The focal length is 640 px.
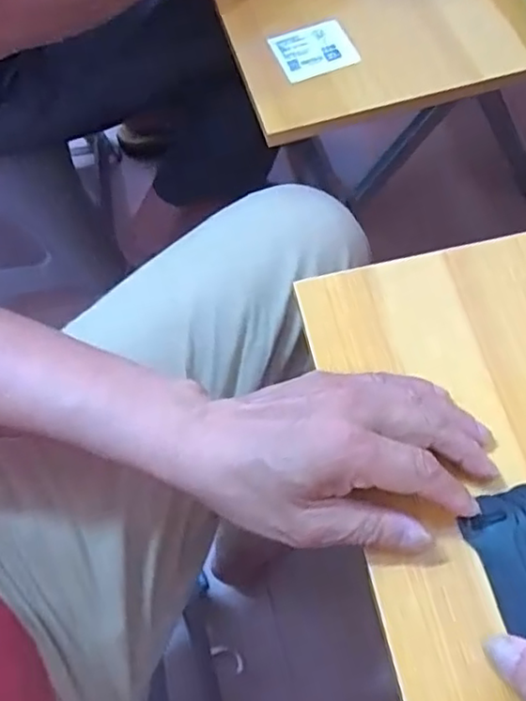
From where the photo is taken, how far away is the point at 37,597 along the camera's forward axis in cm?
42.2

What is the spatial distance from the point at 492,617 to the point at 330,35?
1.383 feet

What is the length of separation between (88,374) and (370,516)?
0.527 feet

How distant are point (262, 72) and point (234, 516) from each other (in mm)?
435

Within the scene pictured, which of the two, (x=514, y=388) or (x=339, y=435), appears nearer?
(x=339, y=435)

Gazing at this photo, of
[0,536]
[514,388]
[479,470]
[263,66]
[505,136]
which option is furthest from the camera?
[505,136]

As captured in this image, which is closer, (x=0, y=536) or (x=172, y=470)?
(x=172, y=470)

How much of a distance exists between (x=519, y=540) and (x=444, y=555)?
3.9 cm

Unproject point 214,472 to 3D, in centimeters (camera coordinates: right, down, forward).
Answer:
(-2.1, 5.6, 31.0)

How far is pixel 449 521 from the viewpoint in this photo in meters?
0.33

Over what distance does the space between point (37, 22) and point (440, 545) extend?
42.4 cm

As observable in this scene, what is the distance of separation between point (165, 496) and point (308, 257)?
0.601 ft

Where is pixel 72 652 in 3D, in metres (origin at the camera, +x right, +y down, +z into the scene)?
(-0.114, 0.184, 0.427)

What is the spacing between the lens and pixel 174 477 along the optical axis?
317mm

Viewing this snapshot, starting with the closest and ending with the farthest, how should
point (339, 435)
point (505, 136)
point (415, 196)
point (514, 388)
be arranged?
point (339, 435) → point (514, 388) → point (505, 136) → point (415, 196)

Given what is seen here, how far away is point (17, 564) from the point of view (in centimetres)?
41.7

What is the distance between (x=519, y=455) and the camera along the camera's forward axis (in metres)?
0.35

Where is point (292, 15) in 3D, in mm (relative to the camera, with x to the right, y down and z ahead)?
(27, -298, 536)

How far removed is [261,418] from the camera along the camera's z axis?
322mm

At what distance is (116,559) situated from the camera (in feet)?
1.40

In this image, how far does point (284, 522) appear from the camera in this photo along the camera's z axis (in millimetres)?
309

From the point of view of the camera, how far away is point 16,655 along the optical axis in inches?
13.30
